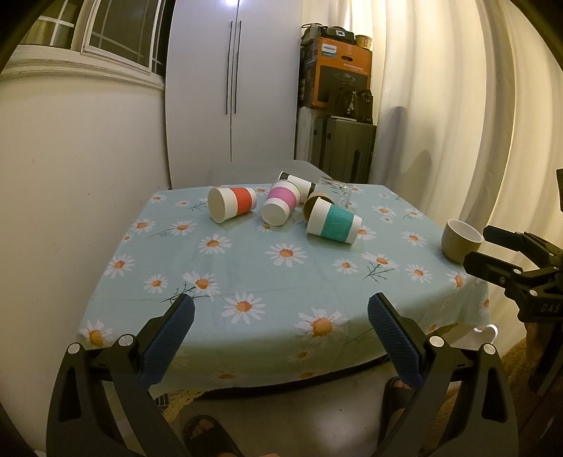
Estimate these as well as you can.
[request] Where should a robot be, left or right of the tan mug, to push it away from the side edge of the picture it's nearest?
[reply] Right.
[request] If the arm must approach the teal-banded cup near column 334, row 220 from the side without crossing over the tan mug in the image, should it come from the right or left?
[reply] Left.
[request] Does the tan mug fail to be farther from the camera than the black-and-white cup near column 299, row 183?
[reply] Yes.
